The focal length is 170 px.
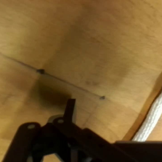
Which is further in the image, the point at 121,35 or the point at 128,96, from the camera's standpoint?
the point at 128,96

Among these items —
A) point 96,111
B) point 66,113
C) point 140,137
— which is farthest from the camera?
point 140,137

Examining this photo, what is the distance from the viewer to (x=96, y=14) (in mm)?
133

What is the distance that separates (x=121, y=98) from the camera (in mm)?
182

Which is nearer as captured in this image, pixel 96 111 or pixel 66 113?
pixel 66 113

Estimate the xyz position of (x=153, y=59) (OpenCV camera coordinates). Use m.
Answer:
(0.077, -0.023, 0.171)

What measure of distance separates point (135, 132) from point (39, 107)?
0.442 feet

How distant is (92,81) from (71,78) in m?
0.022

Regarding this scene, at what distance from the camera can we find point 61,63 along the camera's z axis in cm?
14.3

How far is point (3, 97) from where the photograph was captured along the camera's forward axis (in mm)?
141

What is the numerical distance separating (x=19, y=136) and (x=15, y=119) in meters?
0.058

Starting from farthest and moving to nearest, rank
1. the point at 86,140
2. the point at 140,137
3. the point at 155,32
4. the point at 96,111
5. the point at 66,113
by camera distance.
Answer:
1. the point at 140,137
2. the point at 96,111
3. the point at 155,32
4. the point at 66,113
5. the point at 86,140

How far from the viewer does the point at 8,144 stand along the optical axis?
6.42 inches

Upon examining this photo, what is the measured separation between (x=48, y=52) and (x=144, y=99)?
0.127m

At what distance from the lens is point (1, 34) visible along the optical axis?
0.119 metres

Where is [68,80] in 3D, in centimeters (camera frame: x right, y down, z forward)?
(-1.1, -0.1, 15.2)

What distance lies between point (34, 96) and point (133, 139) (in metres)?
0.145

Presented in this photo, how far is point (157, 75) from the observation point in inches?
7.22

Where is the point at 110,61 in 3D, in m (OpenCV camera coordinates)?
(0.028, -0.019, 0.156)

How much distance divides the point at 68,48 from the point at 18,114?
0.075 meters

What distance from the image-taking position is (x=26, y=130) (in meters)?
0.105

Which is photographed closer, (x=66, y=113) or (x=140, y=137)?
(x=66, y=113)

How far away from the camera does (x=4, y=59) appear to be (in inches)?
5.02
